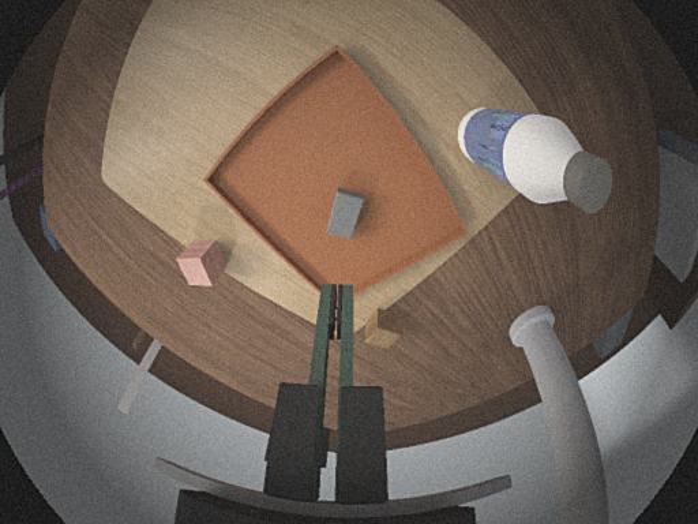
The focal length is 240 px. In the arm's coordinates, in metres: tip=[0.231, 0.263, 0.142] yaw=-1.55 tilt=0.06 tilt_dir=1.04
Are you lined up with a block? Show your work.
Block: at (345, 213)
Going straight down, the gripper lands at: (349, 213)
Offset right in the image ≈ -0.004 m
Offset up in the image ≈ 0.000 m
Image right, in the arm's axes = (cos(yaw), sin(yaw)) = (cos(-1.55), sin(-1.55)) = (0.021, -1.000)
Image up, in the arm's axes = (-sin(yaw), cos(yaw)) = (1.000, 0.021)
Move = offset right × image right + offset up × image up = -0.004 × (0.021, -1.000) + 0.000 × (1.000, 0.021) = (0.000, 0.004) m
Target = tip + move = (0.231, 0.263) + (0.000, 0.004) = (0.231, 0.267) m
Distance to move = √(0.000² + 0.004²) = 0.004 m
Lined up (within 0.02 m)? 0.004 < 0.02, so yes
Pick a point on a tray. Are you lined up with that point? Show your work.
Tray: at (325, 156)
Going straight down, the gripper lands at: (349, 213)
Offset right in the image ≈ -0.025 m
Offset up in the image ≈ 0.052 m
Image right, in the arm's axes = (cos(yaw), sin(yaw)) = (cos(-1.55), sin(-1.55)) = (0.021, -1.000)
Image up, in the arm's axes = (-sin(yaw), cos(yaw)) = (1.000, 0.021)
Move = offset right × image right + offset up × image up = -0.025 × (0.021, -1.000) + 0.052 × (1.000, 0.021) = (0.051, 0.026) m
Target = tip + move = (0.231, 0.263) + (0.051, 0.026) = (0.282, 0.289) m
Distance to move = √(0.051² + 0.026²) = 0.057 m
Lined up (within 0.02 m)? 0.057 ≥ 0.02, so no
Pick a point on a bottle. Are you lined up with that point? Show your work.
Bottle: at (536, 157)
Going straight down, the gripper lands at: (349, 213)
Offset right in the image ≈ 0.105 m
Offset up in the image ≈ 0.086 m
Image right, in the arm's axes = (cos(yaw), sin(yaw)) = (cos(-1.55), sin(-1.55)) = (0.021, -1.000)
Image up, in the arm's axes = (-sin(yaw), cos(yaw)) = (1.000, 0.021)
Move = offset right × image right + offset up × image up = 0.105 × (0.021, -1.000) + 0.086 × (1.000, 0.021) = (0.088, -0.103) m
Target = tip + move = (0.231, 0.263) + (0.088, -0.103) = (0.319, 0.160) m
Distance to move = √(0.088² + (-0.103)²) = 0.135 m
Lined up (within 0.02 m)? 0.135 ≥ 0.02, so no
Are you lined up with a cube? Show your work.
Cube: at (383, 328)
Going straight down, the gripper lands at: (349, 213)
Offset right in the image ≈ 0.047 m
Offset up in the image ≈ -0.146 m
Image right, in the arm's axes = (cos(yaw), sin(yaw)) = (cos(-1.55), sin(-1.55)) = (0.021, -1.000)
Image up, in the arm's axes = (-sin(yaw), cos(yaw)) = (1.000, 0.021)
Move = offset right × image right + offset up × image up = 0.047 × (0.021, -1.000) + (-0.146) × (1.000, 0.021) = (-0.145, -0.050) m
Target = tip + move = (0.231, 0.263) + (-0.145, -0.050) = (0.086, 0.213) m
Distance to move = √((-0.145)² + (-0.050)²) = 0.153 m
Lined up (within 0.02 m)? 0.153 ≥ 0.02, so no
